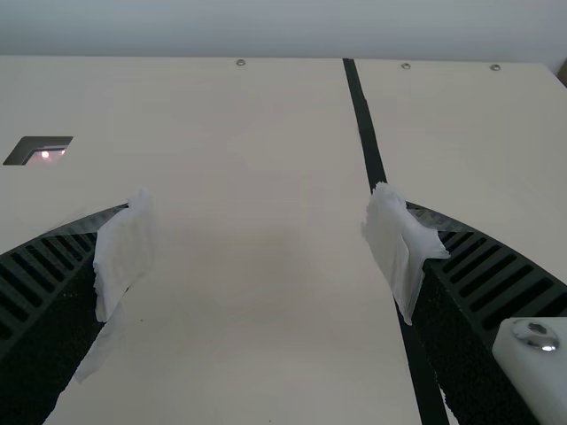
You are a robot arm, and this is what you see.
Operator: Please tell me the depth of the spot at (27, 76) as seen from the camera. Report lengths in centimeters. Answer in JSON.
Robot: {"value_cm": 50.1}
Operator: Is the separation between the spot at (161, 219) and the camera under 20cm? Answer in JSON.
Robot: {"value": false}
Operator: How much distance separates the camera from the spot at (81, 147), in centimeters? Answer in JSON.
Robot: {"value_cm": 40.7}
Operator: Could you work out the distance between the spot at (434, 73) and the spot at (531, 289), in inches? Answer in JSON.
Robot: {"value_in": 20.7}
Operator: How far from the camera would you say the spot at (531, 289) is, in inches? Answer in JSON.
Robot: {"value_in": 2.8}
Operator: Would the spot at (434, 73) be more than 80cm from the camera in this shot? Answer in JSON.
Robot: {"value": false}
